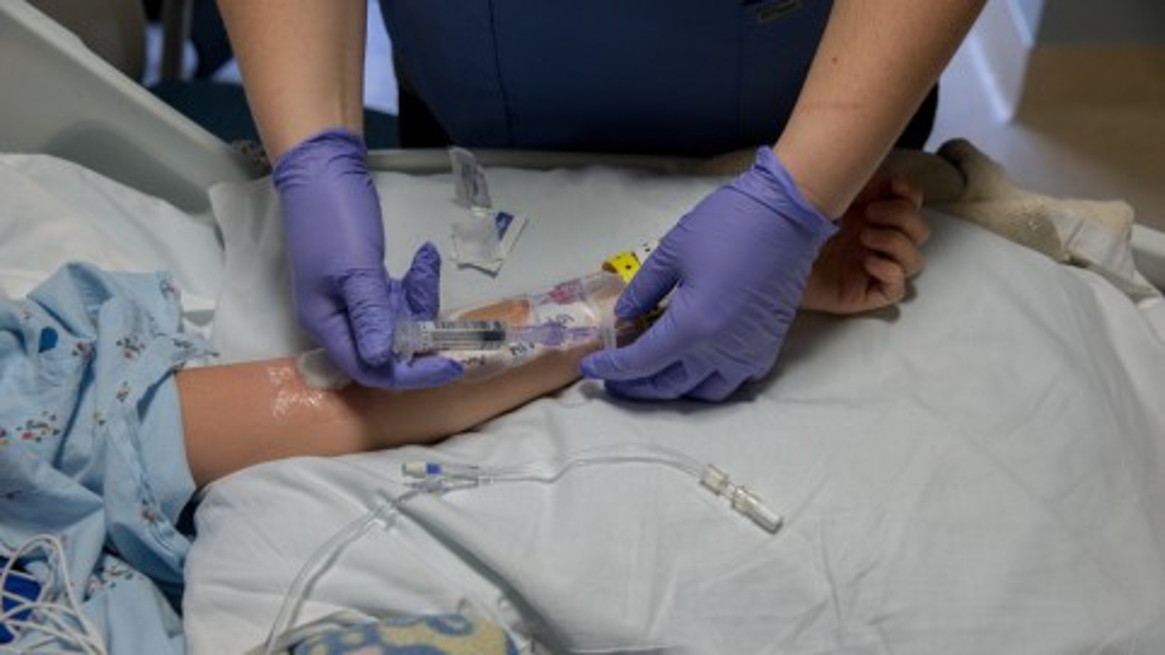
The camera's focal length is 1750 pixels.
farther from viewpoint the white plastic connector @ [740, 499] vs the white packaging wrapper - the white packaging wrapper
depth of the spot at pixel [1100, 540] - 107 cm
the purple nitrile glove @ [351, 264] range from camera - 111 cm
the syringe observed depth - 113 cm
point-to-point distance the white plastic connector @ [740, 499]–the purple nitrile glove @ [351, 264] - 29 cm
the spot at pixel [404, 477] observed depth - 108 cm
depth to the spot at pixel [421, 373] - 110 cm
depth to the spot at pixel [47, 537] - 105 cm
